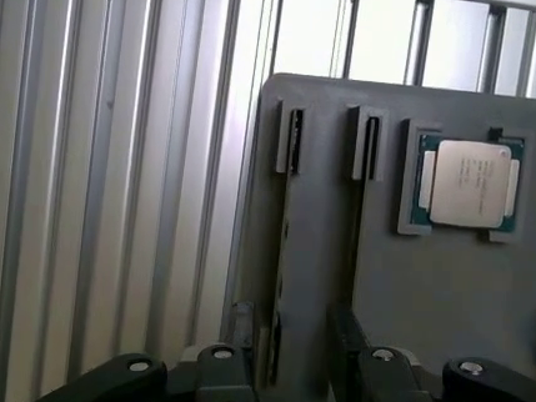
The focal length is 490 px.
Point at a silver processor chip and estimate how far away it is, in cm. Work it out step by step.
Position in the image: (472, 170)
Edges: (469, 227), (475, 142)
Span in pixels = √((475 − 469)² + (227 − 142)²) = 85 px
Real span ≈ 4.2 cm
Depth = focal length × real span / span in pixels = 490 × 4.2 / 85 = 24.2 cm
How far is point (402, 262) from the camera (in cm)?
25.6
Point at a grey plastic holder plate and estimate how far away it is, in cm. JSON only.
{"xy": [450, 292], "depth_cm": 25.8}
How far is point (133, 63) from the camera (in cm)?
25.5
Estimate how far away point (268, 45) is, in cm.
25.8
